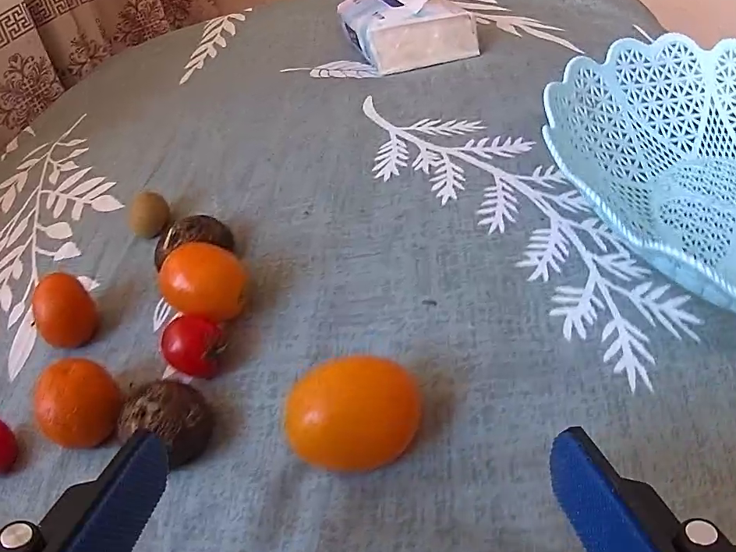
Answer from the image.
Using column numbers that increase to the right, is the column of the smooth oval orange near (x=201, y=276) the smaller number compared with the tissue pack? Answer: yes
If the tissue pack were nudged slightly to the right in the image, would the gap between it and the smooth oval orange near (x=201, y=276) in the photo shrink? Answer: no
